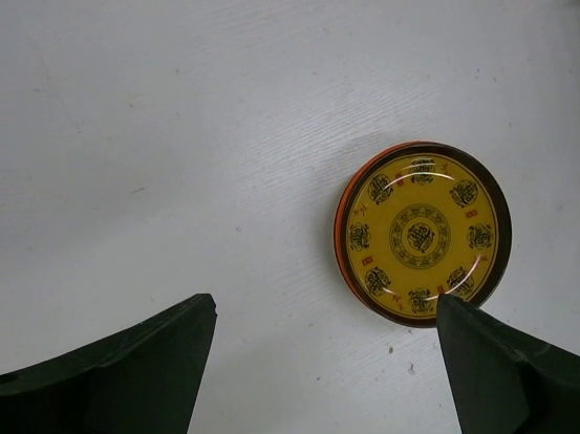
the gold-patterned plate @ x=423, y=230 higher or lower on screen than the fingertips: higher
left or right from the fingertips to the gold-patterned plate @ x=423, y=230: right
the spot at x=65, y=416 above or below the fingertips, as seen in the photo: below
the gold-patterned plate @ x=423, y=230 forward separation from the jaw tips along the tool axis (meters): 0.15
